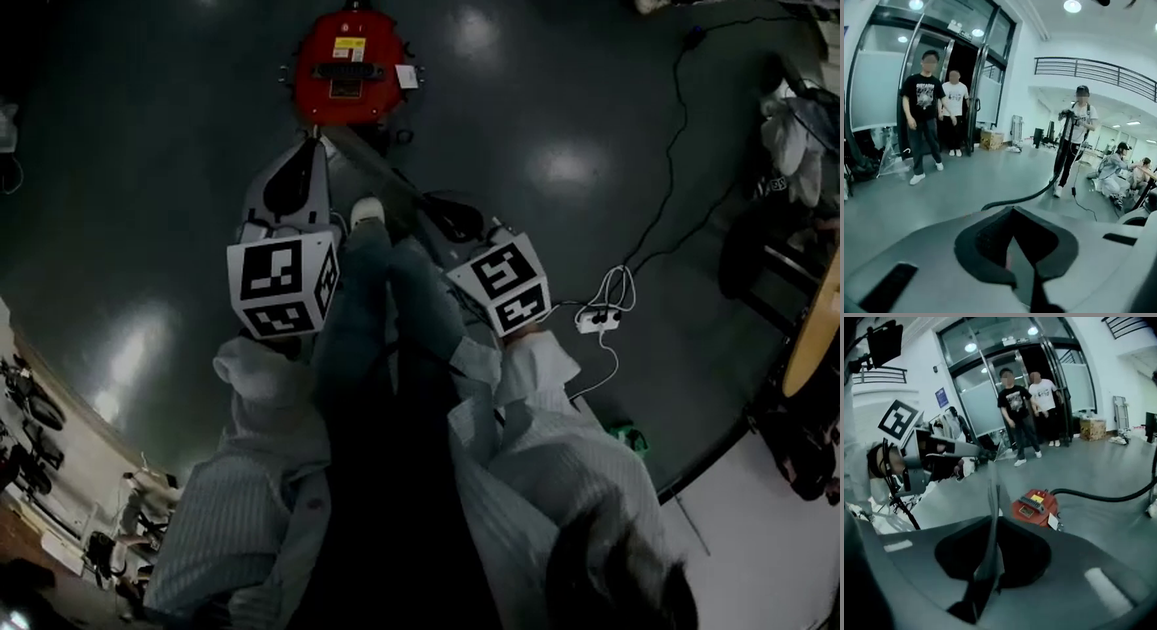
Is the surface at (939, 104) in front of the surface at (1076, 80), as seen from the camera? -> Yes.
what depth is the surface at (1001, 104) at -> 304 cm.
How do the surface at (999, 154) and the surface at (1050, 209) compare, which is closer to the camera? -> The surface at (1050, 209).
